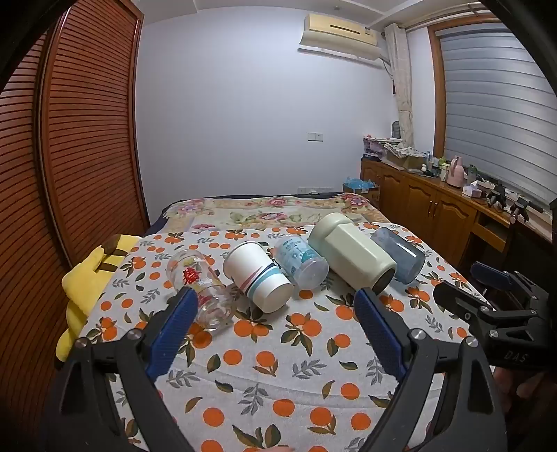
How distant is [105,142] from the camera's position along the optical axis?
69.7cm

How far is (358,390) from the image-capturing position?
16.4 centimetres

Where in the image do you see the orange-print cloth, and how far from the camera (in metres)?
[279, 365], 0.200 metres

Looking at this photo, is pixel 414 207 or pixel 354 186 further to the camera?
pixel 354 186

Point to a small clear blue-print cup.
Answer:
(301, 261)

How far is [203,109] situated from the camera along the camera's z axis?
70.43 inches

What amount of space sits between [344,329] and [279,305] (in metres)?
0.091

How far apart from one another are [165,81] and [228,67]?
0.665 metres

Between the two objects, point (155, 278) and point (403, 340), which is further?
point (155, 278)

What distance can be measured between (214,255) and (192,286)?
15.7 cm

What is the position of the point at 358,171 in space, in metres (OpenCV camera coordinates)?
(0.963, -0.708, 2.346)

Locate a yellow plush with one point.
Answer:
(87,278)

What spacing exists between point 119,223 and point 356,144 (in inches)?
93.16

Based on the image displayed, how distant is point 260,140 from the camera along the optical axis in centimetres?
204.3

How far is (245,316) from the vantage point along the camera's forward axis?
0.263m

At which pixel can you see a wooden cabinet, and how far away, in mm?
(435, 205), 1267 mm

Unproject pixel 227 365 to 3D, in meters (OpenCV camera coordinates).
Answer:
(-0.055, 0.147, 0.195)

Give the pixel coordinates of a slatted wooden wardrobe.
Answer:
(70, 139)

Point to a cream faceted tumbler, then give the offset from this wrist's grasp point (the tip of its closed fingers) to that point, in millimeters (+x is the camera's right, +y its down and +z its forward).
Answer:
(352, 254), offset (106, -2, 158)

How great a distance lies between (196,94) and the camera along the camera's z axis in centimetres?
170.0

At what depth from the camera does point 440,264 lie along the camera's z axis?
362 mm

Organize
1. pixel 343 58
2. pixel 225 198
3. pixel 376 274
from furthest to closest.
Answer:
pixel 343 58
pixel 225 198
pixel 376 274

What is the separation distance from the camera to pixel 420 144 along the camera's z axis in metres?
1.742
